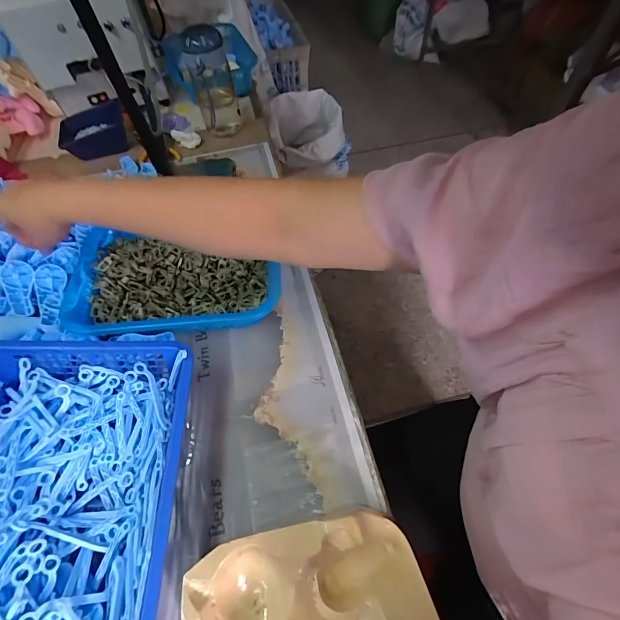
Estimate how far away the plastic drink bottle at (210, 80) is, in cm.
64.3
